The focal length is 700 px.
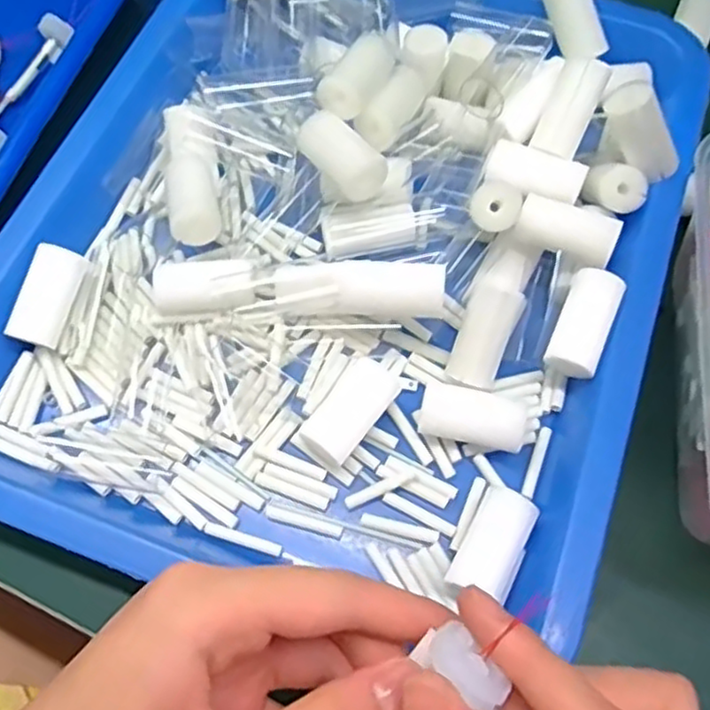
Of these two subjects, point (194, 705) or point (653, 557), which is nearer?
point (194, 705)

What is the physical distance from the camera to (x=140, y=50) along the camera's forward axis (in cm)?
33.5

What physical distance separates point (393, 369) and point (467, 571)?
89 millimetres

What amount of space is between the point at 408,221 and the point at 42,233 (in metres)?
0.156

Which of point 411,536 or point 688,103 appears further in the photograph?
point 688,103

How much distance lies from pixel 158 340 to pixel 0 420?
0.070 m

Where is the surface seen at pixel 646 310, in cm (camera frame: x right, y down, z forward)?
(11.7, -1.8, 28.2)

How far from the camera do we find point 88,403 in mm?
290

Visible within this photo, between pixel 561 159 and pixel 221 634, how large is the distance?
0.236 meters

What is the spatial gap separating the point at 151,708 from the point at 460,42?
0.297 meters

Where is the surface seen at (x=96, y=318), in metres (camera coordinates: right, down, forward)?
(-0.110, -0.016, 0.300)

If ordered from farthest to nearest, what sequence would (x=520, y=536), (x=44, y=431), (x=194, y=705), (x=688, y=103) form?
1. (x=688, y=103)
2. (x=44, y=431)
3. (x=520, y=536)
4. (x=194, y=705)

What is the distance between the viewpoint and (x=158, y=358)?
0.297 metres

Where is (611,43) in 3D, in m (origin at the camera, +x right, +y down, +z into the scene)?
(0.126, -0.154, 0.346)

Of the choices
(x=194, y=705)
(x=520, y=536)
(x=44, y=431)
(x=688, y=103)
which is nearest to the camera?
(x=194, y=705)

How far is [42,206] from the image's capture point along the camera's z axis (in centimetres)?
29.8

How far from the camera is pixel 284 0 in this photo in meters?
0.341

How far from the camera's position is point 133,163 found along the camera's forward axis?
32.6 centimetres

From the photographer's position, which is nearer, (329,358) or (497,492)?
(497,492)

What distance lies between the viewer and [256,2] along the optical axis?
339 mm

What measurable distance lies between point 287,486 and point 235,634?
10.8 centimetres

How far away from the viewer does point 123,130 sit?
1.057 ft

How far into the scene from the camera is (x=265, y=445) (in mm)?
281
